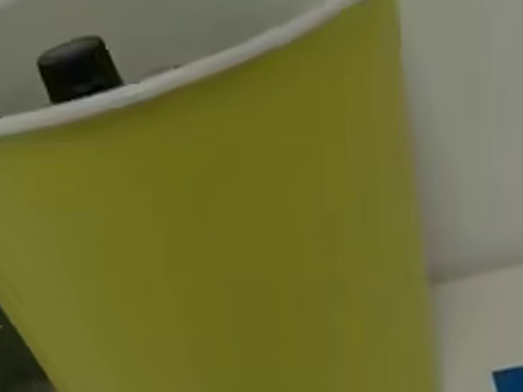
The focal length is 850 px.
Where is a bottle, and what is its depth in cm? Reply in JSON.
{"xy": [87, 65], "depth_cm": 35.0}
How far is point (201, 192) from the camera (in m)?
0.253
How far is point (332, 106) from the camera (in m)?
0.268
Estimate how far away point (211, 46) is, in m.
0.409
